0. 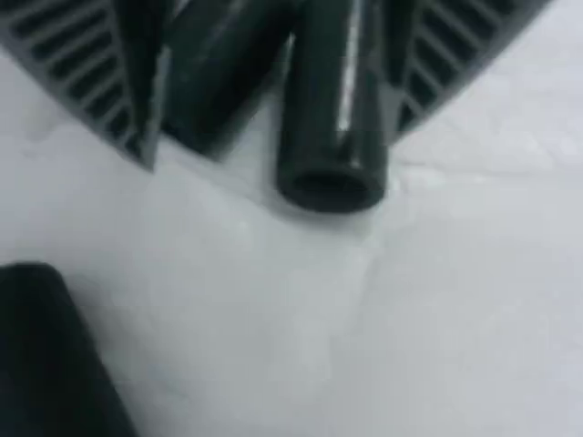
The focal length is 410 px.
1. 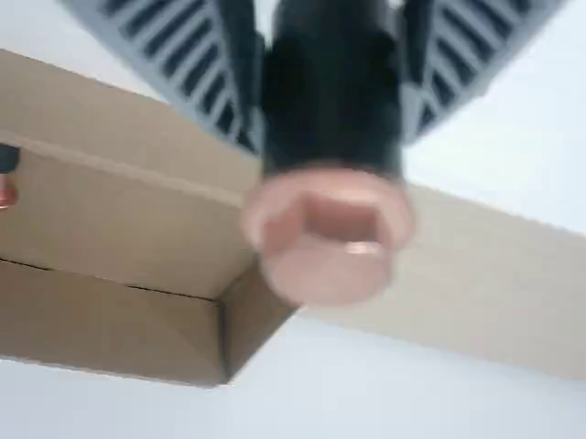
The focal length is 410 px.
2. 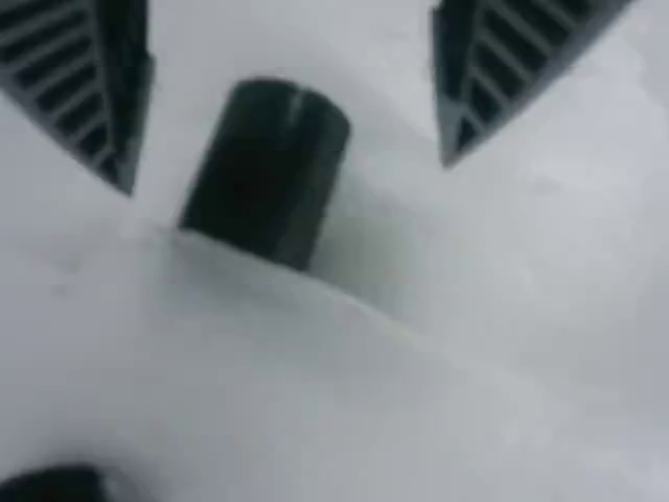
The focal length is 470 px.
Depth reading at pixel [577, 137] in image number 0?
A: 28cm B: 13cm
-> B
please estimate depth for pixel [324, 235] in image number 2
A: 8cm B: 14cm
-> B
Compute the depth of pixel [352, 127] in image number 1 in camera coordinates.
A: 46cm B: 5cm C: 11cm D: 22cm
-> C
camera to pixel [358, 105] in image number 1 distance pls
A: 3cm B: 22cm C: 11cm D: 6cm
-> C
